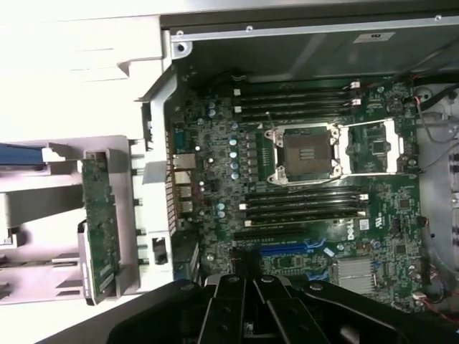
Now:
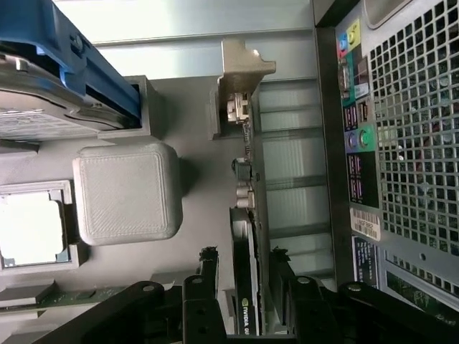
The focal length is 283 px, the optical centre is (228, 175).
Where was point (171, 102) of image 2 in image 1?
[75, 151]
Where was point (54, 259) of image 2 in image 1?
[2, 242]
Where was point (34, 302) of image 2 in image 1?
out of view
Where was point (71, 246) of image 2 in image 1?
[13, 235]
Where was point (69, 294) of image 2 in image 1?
[12, 263]
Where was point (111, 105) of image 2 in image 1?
[16, 165]
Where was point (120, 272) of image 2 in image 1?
[43, 251]
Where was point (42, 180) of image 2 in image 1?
out of view
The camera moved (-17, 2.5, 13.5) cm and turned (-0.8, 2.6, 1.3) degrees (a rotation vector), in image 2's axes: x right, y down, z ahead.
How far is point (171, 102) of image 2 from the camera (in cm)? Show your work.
Same point in image 1: (75, 151)
Lens distortion: small
Corrected for the turn = (75, 151) rotated by (0.8, -2.6, -1.3) degrees = (57, 150)
Parallax in x = 57 − 171 = -114 px
Pixels from centre = 57 − 228 = -171 px
Depth = (focal length × move right − pixels from centre × move ahead) / parallax = (283 × (-17) − (-171) × 13.5) / (-114) = (-4811 − (-2308.5)) / (-114) = -2502.5 / (-114) = 22.0 cm
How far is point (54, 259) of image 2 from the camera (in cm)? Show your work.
Same point in image 1: (2, 242)
Lens distortion: small
Corrected for the turn = (2, 242) rotated by (0.8, -2.6, -1.3) degrees = (-17, 246)
Parallax in x = -17 − 54 = -71 px
Pixels from centre = -17 − 228 = -245 px
Depth = (focal length × move right − pixels from centre × move ahead) / parallax = (283 × (-17) − (-245) × 13.5) / (-71) = (-4811 − (-3307.5)) / (-71) = -1503.5 / (-71) = 21.2 cm
